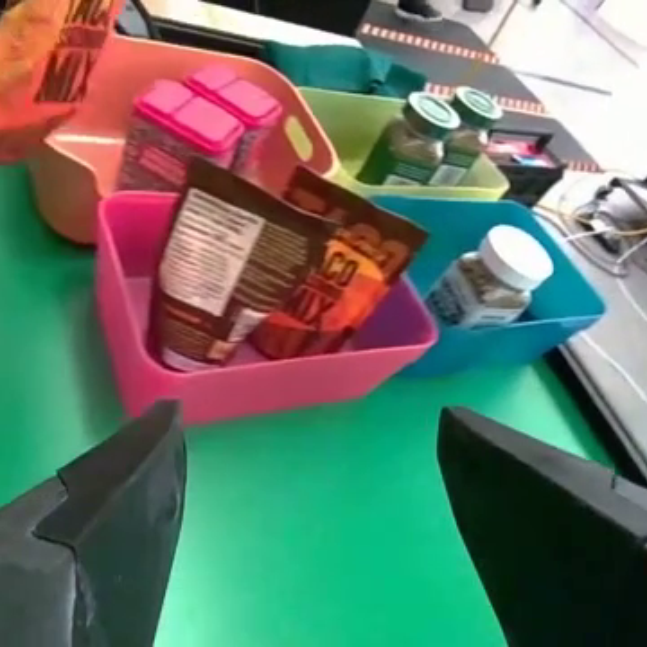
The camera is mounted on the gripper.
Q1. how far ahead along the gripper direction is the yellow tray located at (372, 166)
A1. About 41cm, forward only.

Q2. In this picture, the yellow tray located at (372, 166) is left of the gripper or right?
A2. Right!

